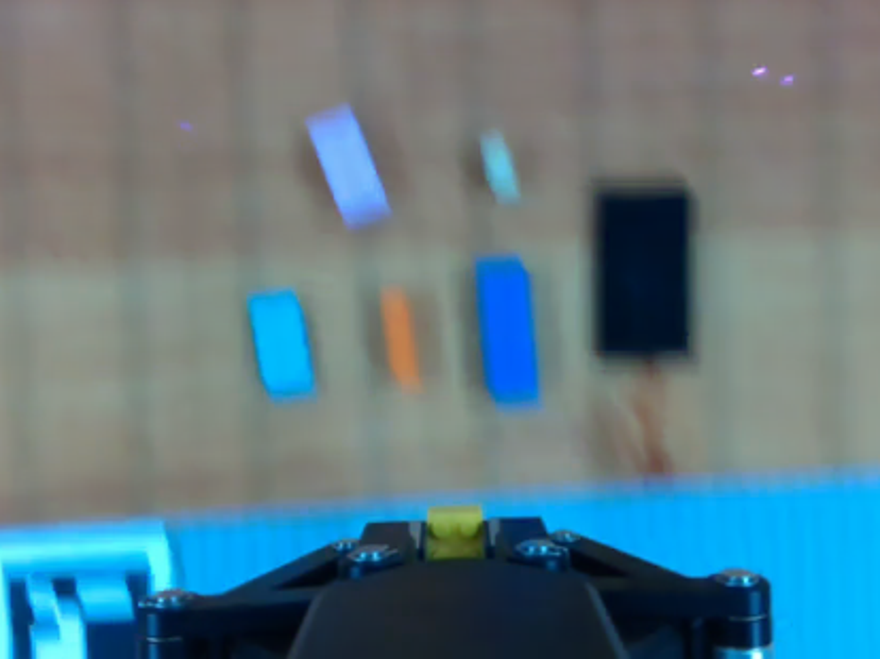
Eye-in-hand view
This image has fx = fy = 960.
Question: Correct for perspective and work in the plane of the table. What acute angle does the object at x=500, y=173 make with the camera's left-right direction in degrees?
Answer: Approx. 74 degrees.

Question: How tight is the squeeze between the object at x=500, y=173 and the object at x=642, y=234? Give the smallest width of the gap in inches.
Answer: Approx. 1.0 inches.

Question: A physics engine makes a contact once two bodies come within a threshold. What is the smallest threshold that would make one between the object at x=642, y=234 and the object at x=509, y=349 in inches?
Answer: Approx. 0.8 inches.

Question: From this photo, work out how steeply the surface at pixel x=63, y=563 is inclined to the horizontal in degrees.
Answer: Approx. 3 degrees.

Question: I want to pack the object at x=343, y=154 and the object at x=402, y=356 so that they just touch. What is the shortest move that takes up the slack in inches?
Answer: Approx. 0.9 inches.

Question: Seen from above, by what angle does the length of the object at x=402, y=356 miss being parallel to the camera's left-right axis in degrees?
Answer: Approx. 82 degrees.

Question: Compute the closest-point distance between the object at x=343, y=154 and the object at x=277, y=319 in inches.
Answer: Approx. 1.2 inches.

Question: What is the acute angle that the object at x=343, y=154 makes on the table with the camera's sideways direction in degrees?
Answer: Approx. 68 degrees.

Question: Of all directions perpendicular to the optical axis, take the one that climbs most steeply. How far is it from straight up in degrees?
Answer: Approx. 86 degrees.

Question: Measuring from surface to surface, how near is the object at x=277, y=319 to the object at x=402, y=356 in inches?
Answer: Approx. 1.0 inches.

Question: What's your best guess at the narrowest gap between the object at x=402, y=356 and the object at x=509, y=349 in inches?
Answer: Approx. 0.9 inches.

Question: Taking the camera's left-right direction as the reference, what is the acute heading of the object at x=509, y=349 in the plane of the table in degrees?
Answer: Approx. 85 degrees.

